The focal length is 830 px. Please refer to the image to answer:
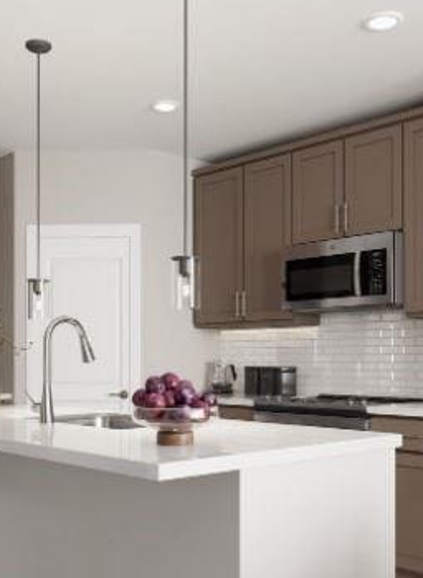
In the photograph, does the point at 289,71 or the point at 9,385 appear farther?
the point at 9,385

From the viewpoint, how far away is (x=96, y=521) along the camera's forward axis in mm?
2740

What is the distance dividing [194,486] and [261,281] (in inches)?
123

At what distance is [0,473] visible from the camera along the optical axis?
3209mm

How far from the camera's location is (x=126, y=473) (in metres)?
2.03

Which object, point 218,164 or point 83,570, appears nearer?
point 83,570

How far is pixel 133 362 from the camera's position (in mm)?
5612

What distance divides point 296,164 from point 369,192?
0.62 metres

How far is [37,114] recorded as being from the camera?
4.69 metres

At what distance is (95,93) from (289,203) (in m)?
1.47

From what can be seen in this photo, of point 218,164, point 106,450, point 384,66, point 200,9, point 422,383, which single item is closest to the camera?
point 106,450

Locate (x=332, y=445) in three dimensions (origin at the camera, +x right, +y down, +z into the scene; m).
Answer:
(0.35, 0.45, 2.40)

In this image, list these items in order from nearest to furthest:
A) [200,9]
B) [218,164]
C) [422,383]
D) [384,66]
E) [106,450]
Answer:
1. [106,450]
2. [200,9]
3. [384,66]
4. [422,383]
5. [218,164]

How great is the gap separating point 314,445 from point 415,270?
7.76 feet

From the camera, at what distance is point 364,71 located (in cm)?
416

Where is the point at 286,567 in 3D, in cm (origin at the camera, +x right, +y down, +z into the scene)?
(21, 78, 235)

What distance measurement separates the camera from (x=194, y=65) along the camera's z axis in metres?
4.03

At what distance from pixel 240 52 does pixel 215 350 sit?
2684 millimetres

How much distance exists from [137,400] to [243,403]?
9.19ft

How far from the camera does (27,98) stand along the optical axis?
4509 mm

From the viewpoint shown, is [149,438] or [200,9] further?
[200,9]

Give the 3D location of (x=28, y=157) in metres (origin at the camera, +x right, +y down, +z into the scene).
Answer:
(-1.26, -0.91, 5.65)

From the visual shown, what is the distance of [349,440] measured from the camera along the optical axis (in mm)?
2494
